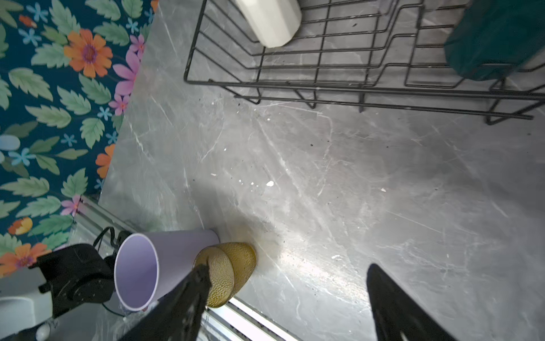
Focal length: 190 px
How far must the end effector travel sideways and vertically to aim directly at the black dish rack seen at x=362, y=56? No need to be exact.

The planar move that aligns the end effector with the black dish rack seen at x=362, y=56 is 126 millimetres to the right and 95 millimetres up.

On which side, left or right, of the fingers is the lilac tumbler seen at x=148, y=263?

Horizontally, the lilac tumbler seen at x=148, y=263 is offset from the gripper to the left.

What distance separates the black dish rack seen at x=362, y=56 from the camera? No need to be exact.

In this image, the depth of the black dish rack seen at x=362, y=56 is roughly 302 millimetres.

If we only count the gripper's forward direction, how far is the lilac tumbler seen at x=148, y=263 from the fingertips? No need to be exact.

The forward distance from the fingertips along the gripper's axis to the lilac tumbler seen at x=148, y=263 is 134 millimetres.

